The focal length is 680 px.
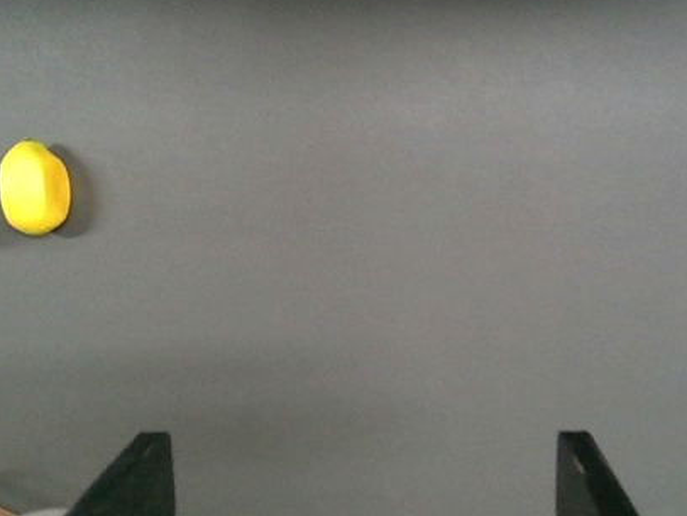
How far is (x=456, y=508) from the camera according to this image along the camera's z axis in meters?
0.641

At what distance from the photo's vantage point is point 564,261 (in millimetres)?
588

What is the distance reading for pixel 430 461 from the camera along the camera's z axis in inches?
24.91

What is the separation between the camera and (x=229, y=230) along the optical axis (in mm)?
603

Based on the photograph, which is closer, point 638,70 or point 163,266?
point 638,70

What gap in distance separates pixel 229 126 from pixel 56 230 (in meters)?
0.178

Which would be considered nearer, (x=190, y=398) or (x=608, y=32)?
(x=608, y=32)

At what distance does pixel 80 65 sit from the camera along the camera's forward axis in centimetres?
58.5

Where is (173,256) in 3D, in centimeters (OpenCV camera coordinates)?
(-14.9, -0.2, 61.0)

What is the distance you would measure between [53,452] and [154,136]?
0.999 feet

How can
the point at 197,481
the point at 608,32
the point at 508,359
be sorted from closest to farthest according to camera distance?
the point at 608,32 < the point at 508,359 < the point at 197,481

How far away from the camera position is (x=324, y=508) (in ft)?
2.132

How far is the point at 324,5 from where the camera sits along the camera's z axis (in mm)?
560

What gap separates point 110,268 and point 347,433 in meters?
0.259

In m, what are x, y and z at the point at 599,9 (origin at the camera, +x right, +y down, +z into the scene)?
(0.217, -0.211, 0.543)

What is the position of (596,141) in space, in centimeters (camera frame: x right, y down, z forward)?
(22.0, -10.2, 56.4)

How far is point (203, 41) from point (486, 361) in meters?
0.375

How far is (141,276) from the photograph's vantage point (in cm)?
61.5

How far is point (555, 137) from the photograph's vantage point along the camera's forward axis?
56.6 cm

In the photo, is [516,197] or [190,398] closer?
[516,197]

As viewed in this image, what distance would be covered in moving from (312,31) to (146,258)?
246 mm

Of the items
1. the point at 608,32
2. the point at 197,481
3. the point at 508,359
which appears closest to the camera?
the point at 608,32

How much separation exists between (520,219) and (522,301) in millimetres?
76
